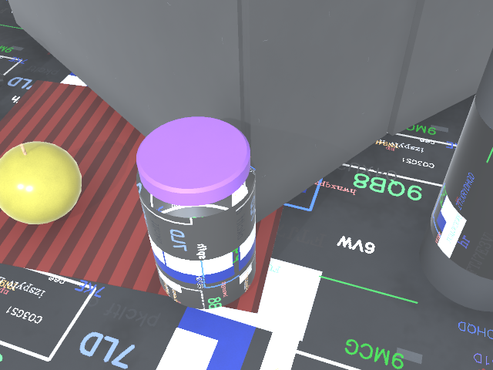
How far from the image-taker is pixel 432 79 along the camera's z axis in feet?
1.659

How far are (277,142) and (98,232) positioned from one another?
176 mm

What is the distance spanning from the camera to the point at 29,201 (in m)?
0.413

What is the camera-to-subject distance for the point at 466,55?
1.686 ft

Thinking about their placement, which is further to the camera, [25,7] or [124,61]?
[25,7]

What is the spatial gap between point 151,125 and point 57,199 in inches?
5.02

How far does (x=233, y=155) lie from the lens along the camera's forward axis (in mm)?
320

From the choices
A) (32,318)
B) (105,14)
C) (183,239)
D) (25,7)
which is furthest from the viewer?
(25,7)

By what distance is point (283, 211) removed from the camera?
46.3 cm

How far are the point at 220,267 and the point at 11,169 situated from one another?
0.640ft

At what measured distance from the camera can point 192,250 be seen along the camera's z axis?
33.5 centimetres

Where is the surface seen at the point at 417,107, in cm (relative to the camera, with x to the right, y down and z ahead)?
(17.5, -7.9, 52.2)

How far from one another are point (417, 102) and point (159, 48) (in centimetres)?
26.5

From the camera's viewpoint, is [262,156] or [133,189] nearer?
[262,156]

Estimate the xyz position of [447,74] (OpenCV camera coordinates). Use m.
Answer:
(0.203, -0.111, 0.516)

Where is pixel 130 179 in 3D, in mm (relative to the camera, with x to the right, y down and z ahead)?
(-112, -6, 494)

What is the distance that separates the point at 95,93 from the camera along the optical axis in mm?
594

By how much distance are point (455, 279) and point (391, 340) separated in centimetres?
6.6

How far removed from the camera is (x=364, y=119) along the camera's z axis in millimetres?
483

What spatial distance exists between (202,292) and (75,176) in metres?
0.159

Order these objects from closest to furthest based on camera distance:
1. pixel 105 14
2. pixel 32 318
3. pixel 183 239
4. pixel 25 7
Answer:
pixel 183 239 → pixel 32 318 → pixel 105 14 → pixel 25 7

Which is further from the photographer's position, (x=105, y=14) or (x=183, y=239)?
(x=105, y=14)

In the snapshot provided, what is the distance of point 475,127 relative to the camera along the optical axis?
31.3cm
